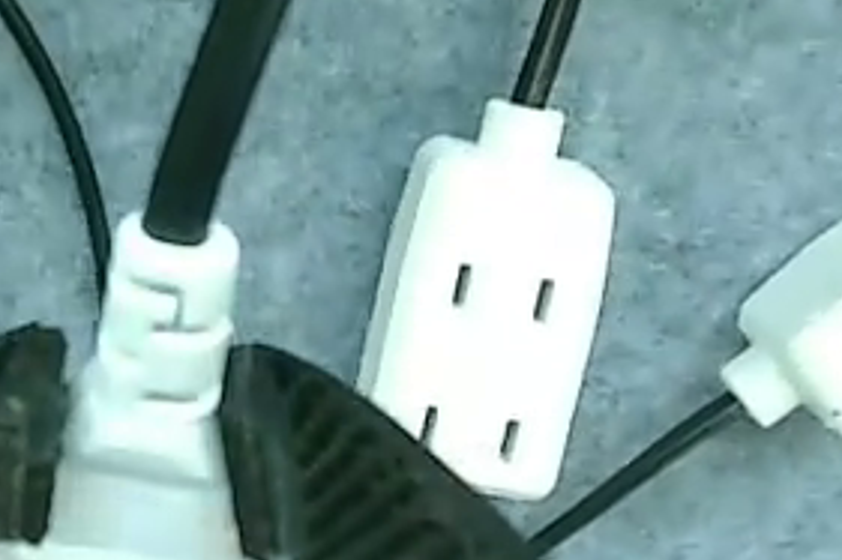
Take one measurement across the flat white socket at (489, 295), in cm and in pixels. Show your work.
Physical size ≈ 3.2 cm
Endpoints: (384, 271), (597, 320)
Size in the image = √((597 − 384)² + (320 − 271)²) = 219 px
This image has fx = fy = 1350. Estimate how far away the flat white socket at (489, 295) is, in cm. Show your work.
Distance = focal length × physical size ÷ size in the image = 1350 × 3.2 ÷ 219 = 19.7 cm
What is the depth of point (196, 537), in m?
0.12
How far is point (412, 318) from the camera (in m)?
0.20
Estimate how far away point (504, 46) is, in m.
0.21
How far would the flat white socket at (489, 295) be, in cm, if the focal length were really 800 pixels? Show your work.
Distance = focal length × physical size ÷ size in the image = 800 × 3.2 ÷ 219 = 11.7 cm
